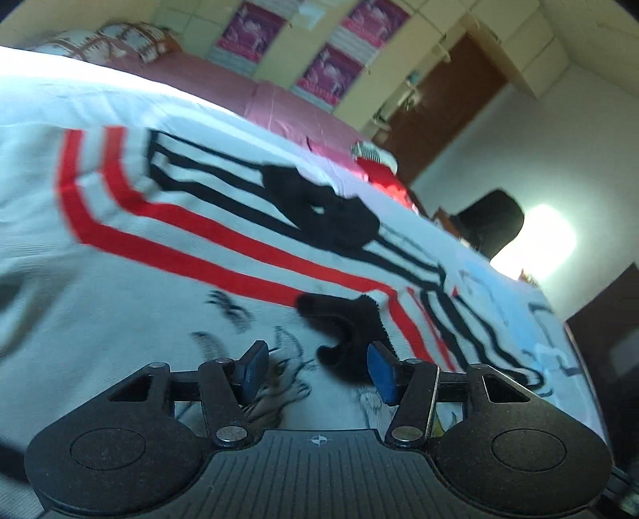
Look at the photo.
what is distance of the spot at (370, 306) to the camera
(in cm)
21.5
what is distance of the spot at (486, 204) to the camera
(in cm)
242.9
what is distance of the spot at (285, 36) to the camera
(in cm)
172.6
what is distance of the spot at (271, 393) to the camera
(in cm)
13.5
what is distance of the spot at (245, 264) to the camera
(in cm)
17.8
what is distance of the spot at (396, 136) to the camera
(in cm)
298.9
